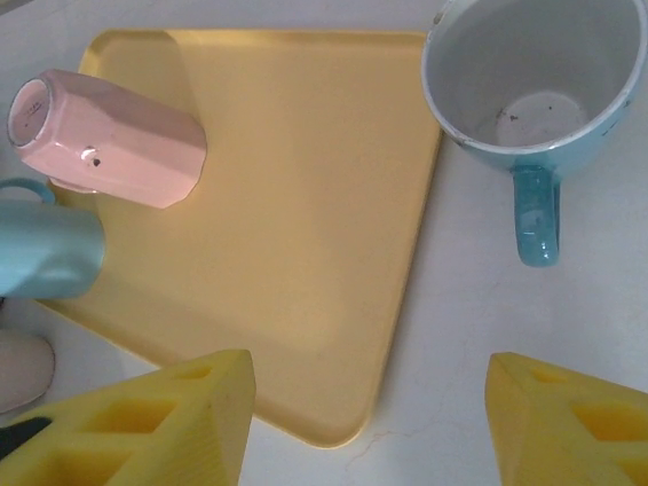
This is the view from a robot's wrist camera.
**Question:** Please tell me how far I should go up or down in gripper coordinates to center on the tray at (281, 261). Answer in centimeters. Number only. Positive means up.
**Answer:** -10.2

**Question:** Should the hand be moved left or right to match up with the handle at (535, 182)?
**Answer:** right

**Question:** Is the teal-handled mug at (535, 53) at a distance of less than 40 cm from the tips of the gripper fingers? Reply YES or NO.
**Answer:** YES

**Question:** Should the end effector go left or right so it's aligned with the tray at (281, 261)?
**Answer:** left

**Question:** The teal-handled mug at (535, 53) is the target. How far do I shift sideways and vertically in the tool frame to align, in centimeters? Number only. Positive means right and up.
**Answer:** (8.3, 4.2)

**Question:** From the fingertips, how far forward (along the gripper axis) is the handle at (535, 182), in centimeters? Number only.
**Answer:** 9.2

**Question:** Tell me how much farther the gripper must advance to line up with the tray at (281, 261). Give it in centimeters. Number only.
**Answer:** 19.7

